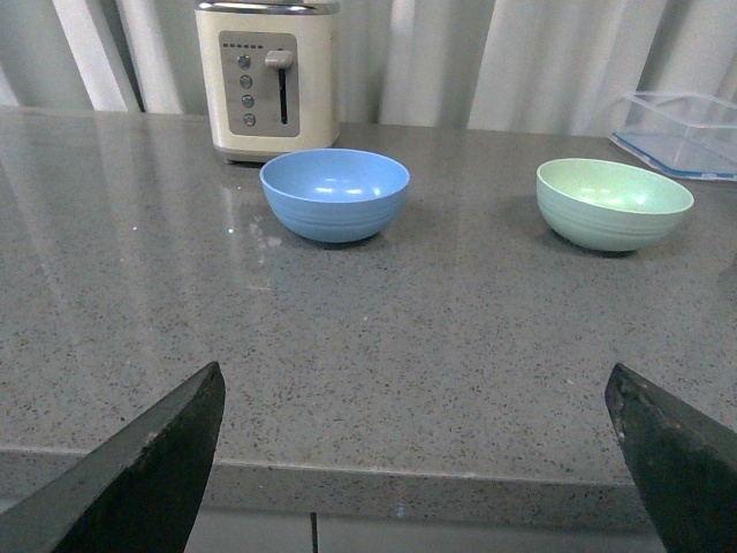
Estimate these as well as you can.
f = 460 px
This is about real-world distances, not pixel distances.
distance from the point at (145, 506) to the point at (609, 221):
39.5 cm
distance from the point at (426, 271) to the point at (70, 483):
33.5 cm
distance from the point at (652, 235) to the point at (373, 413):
29.0 cm
